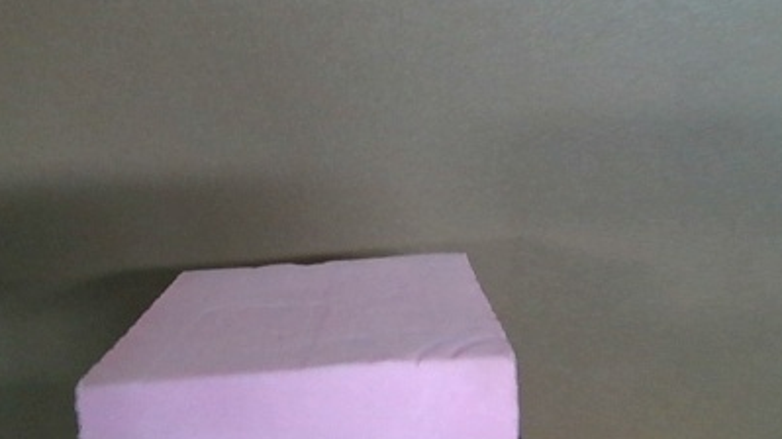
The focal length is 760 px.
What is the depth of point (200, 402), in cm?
10.0
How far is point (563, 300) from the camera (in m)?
0.21
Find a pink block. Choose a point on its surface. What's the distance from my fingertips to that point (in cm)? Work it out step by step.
Where the fingertips would meet: pixel (327, 420), depth ≈ 16.4 cm
Pink block: pixel (318, 406), depth ≈ 10.1 cm
Ahead = object depth − fingertip depth = 10.1 − 16.4 = -6.3 cm
Right of the fingertips ≈ 0.3 cm
Down from the fingertips ≈ -2.5 cm
Straight-line distance = √(ahead² + right² + down²) = √((-6.3)² + 0.3² + (-2.5)²) = 6.8 cm
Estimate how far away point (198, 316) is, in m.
0.13
